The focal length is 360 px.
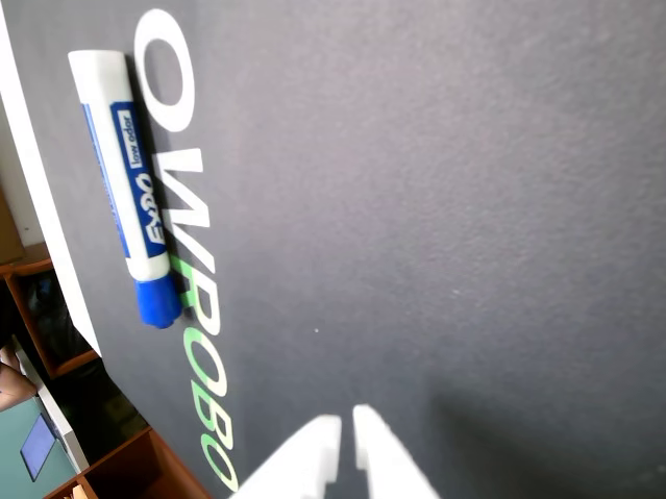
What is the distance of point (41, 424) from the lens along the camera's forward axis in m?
1.613

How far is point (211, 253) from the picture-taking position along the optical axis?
0.478ft

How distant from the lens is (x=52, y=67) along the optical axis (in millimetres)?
193

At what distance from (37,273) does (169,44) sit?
65.48 inches

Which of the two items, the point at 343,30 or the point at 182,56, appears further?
the point at 182,56

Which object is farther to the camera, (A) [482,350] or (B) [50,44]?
(B) [50,44]

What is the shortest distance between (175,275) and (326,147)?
11.9cm

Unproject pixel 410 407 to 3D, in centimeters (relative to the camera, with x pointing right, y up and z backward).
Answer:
(2.2, -4.4, -10.1)

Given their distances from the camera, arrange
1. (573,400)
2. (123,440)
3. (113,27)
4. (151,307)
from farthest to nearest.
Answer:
(123,440)
(151,307)
(113,27)
(573,400)

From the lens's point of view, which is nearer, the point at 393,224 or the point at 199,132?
the point at 393,224

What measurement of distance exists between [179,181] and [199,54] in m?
0.050

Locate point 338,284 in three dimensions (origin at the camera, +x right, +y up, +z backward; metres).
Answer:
(0.002, -0.010, -0.104)

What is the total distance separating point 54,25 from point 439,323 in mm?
225

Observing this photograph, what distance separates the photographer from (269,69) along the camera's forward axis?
94mm

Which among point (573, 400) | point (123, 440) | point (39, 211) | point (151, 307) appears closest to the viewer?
point (573, 400)

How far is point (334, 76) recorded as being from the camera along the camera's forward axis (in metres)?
0.083

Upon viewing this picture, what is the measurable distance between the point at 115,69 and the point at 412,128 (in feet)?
0.394

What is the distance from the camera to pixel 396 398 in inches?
4.08

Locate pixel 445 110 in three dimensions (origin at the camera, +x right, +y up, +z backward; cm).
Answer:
(2.2, 2.7, -7.0)

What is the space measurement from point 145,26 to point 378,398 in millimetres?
145

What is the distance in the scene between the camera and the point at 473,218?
0.073m

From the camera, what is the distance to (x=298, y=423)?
144mm

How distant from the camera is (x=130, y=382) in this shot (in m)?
0.305
